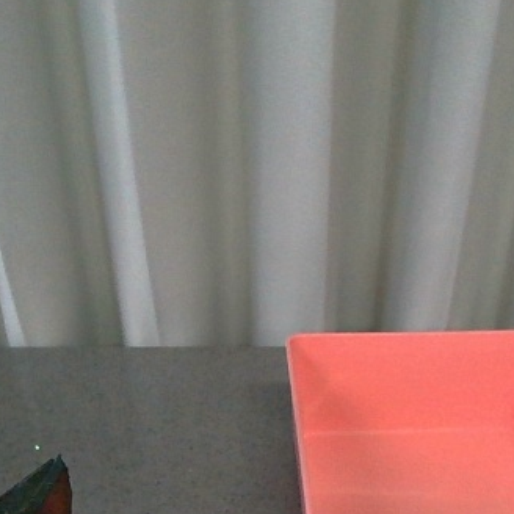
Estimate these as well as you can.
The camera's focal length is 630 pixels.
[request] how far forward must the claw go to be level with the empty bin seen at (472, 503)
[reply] 291 millimeters.
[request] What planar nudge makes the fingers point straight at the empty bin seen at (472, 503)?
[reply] 154 millimeters to the right; 293 millimeters down.
